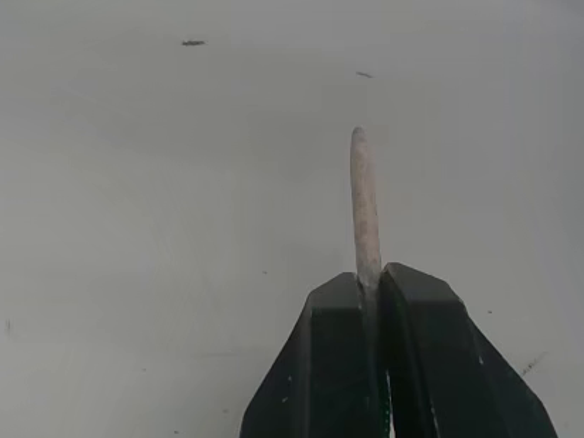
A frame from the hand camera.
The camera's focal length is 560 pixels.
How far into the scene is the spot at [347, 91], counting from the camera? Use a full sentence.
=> The distance from the camera to the spot at [347, 91] is 19.6 centimeters.
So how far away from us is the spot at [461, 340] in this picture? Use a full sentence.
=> The camera is separated from the spot at [461, 340] by 7.0 centimeters.
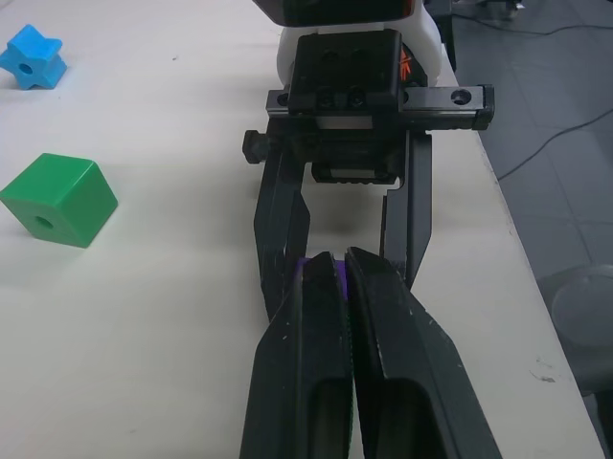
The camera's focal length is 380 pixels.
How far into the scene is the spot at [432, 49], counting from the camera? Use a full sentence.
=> The distance from the camera to the spot at [432, 49] is 14.0 centimeters.
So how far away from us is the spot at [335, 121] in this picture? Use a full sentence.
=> The camera is separated from the spot at [335, 121] by 12.9 centimeters.
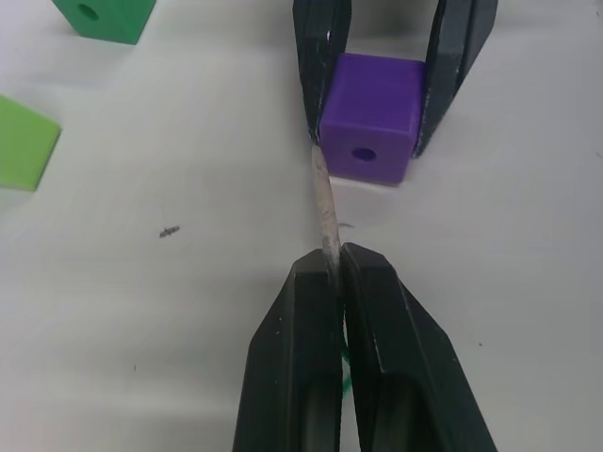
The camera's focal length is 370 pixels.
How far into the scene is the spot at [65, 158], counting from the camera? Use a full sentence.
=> The distance from the camera to the spot at [65, 158] is 15.7 centimeters.
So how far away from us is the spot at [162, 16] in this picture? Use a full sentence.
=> The camera is separated from the spot at [162, 16] by 17.9 centimeters.
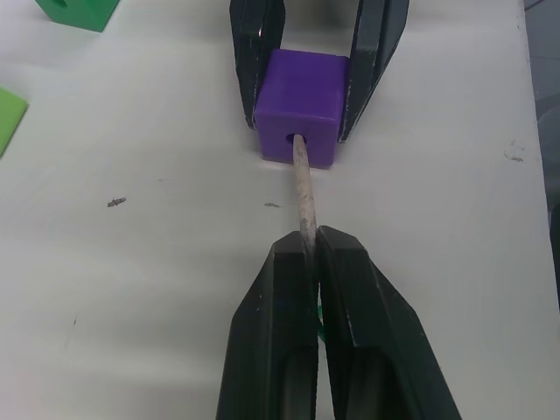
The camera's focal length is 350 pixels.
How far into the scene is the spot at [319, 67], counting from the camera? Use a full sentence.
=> The distance from the camera to the spot at [319, 67] is 11.7 centimeters.
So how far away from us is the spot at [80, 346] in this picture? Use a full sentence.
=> The camera is separated from the spot at [80, 346] by 12.2 centimeters.
